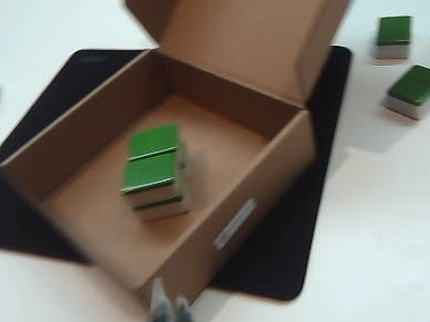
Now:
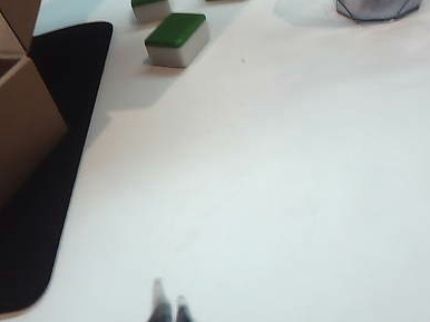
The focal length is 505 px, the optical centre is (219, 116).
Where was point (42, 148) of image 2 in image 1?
[298, 173]
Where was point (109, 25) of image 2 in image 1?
[349, 52]
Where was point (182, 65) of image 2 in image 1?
[415, 117]
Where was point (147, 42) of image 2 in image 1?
[390, 93]
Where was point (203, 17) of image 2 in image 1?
out of view
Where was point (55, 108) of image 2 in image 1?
[312, 144]
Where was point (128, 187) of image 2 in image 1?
[363, 227]
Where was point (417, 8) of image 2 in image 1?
out of view
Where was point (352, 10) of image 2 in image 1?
out of view
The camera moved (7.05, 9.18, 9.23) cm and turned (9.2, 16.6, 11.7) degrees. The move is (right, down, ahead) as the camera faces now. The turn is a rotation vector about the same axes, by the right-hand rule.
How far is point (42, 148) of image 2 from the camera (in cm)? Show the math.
Match in image 1: (298, 173)
Lens distortion: small
Corrected for the turn = (298, 173) rotated by (-9.2, -16.6, -11.7) degrees = (170, 254)
Shift in x = 170 - 42 = 128 px
Pixels from centre = 170 - 219 = -49 px
Depth = (focal length × move right - pixels from centre × move ahead) / shift = (505 × 7.05 - (-49) × 9.23) / 128 = (3560.25 - (-452.27)) / 128 = 4012.52 / 128 = 31.3 cm
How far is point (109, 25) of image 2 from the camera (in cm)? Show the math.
Match in image 1: (349, 52)
Lens distortion: small
Corrected for the turn = (349, 52) rotated by (-9.2, -16.6, -11.7) degrees = (193, 125)
Shift in y = 125 - 25 = 100 px
Pixels from centre = 125 - 116 = 9 px
Depth = (focal length × move down - pixels from centre × move ahead) / shift = (505 × 9.18 - 9 × 9.23) / 100 = (4635.9 - 83.07) / 100 = 4552.83 / 100 = 45.5 cm
